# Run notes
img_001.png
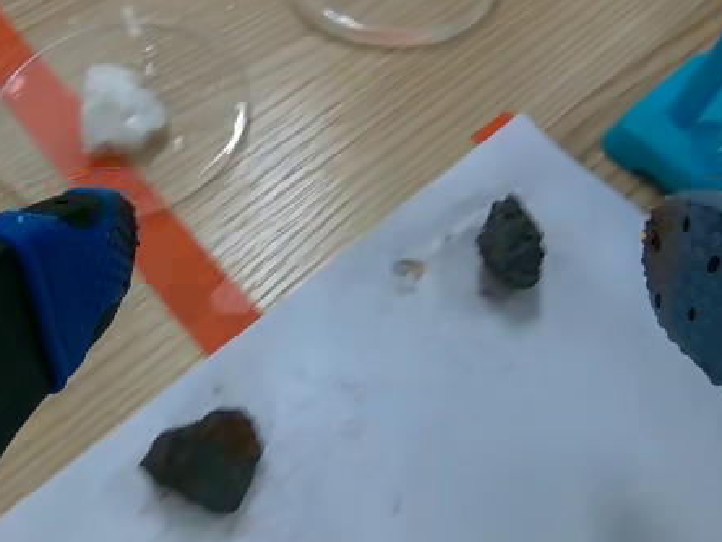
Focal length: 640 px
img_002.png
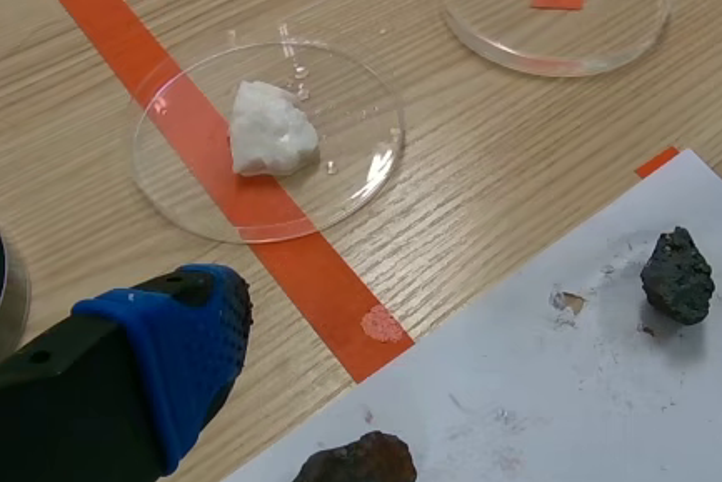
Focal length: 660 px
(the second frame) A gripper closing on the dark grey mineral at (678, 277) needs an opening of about two centimetres.
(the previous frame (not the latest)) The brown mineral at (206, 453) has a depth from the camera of fifteen centimetres.
